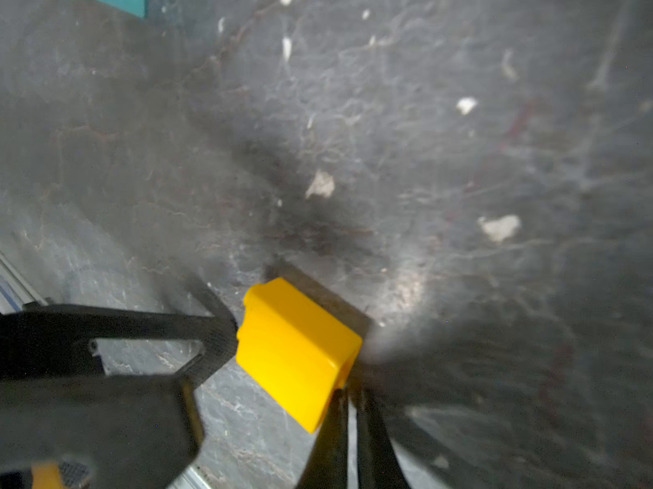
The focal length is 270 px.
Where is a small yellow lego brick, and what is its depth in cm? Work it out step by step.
Position in the image: (298, 350)
Edges: (262, 387), (321, 308)
Size in the image = √((321 − 262)² + (387 − 308)²) = 99 px
Real size ≈ 3.3 cm
Depth = focal length × real size / size in the image = 270 × 3.3 / 99 = 9.0 cm
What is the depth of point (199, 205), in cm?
11.8
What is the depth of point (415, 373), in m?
0.09
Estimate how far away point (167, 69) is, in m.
0.11
